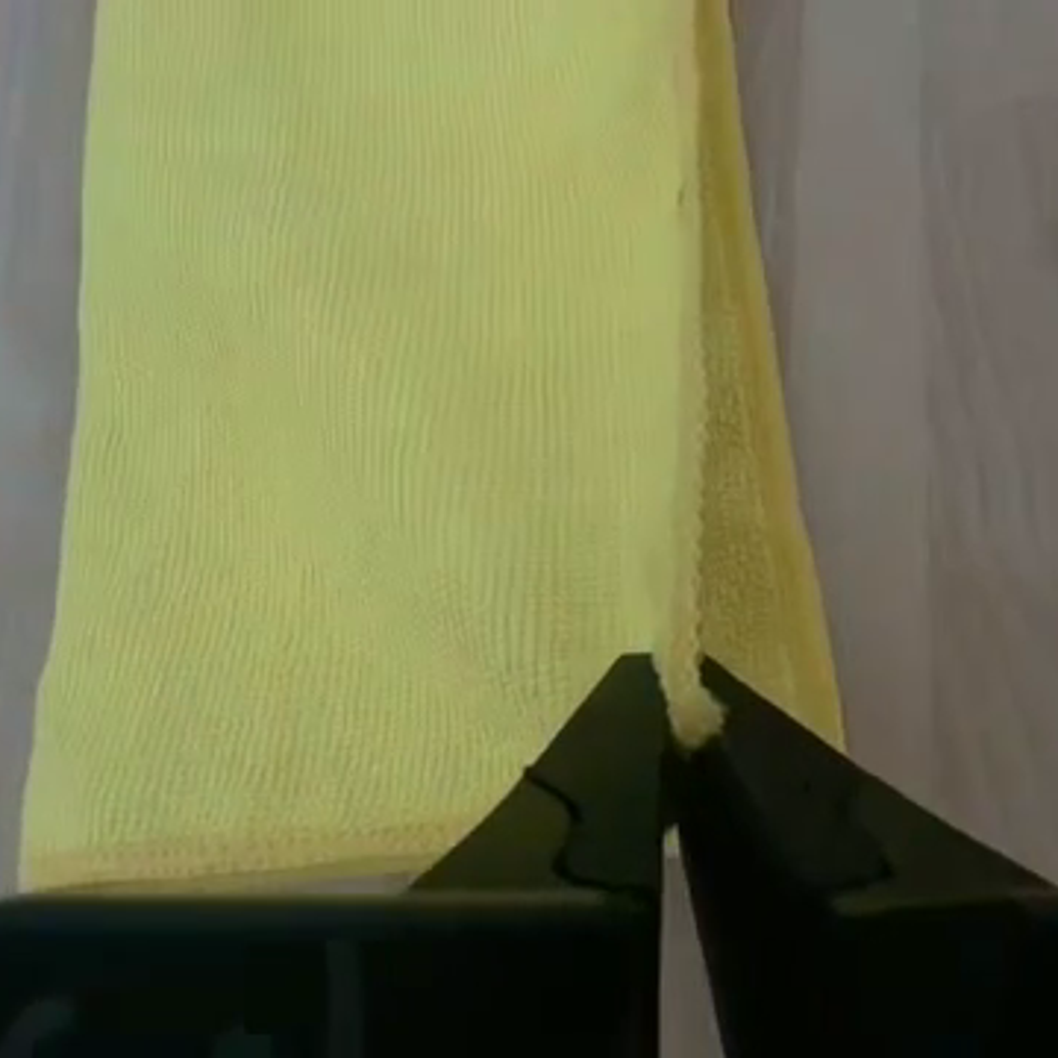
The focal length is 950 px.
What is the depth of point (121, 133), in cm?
21.6
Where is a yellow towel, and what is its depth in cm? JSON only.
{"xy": [433, 486], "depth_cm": 17.5}
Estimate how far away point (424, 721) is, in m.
0.164
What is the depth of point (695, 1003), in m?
0.155
